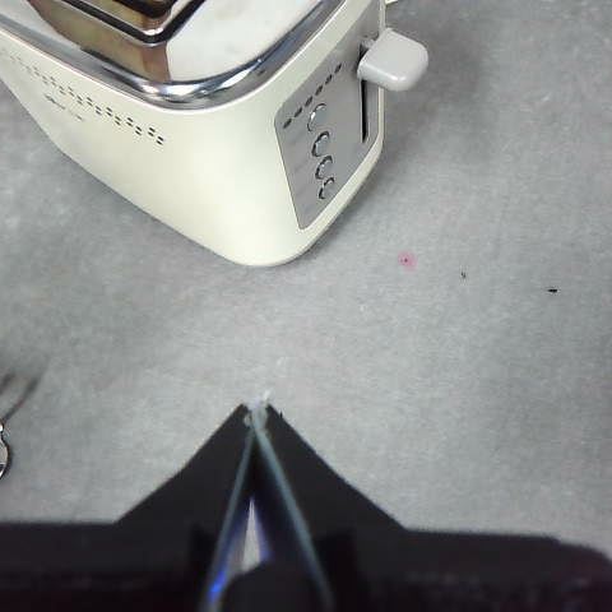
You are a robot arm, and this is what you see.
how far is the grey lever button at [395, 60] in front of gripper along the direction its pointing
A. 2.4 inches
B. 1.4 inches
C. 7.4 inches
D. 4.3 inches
C.

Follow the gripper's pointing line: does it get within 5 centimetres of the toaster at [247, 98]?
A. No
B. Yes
A.

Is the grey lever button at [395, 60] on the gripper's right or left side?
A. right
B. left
A.

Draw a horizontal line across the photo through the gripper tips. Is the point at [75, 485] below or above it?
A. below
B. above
A.

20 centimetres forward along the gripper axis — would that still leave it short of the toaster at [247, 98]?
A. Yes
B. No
B.

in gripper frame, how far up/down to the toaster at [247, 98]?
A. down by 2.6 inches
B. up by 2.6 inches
B.

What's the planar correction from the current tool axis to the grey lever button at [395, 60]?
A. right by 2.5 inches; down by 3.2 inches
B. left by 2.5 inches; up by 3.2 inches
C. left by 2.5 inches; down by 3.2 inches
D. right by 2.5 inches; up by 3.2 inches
D.

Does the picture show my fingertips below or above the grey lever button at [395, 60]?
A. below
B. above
A.

